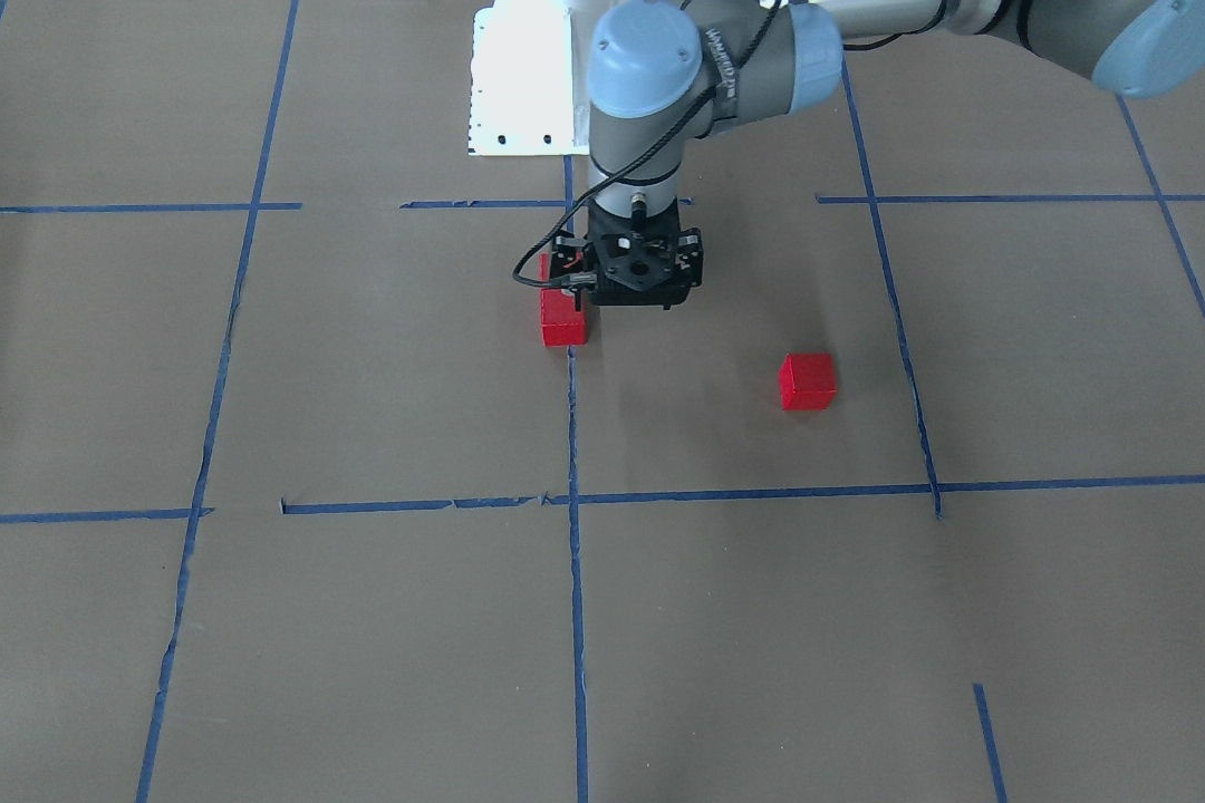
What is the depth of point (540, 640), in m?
0.775
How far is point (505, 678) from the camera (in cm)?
75.6
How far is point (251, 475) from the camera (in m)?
0.830
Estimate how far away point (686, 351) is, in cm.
92.0
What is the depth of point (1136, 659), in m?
0.793
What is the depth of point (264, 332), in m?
0.900
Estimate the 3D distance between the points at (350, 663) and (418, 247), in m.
0.494
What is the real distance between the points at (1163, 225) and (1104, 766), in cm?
69.5
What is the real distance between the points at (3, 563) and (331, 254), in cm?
47.1
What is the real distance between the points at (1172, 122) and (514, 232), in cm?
94.9
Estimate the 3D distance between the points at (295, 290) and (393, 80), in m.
0.351
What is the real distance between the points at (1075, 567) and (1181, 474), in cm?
18.7
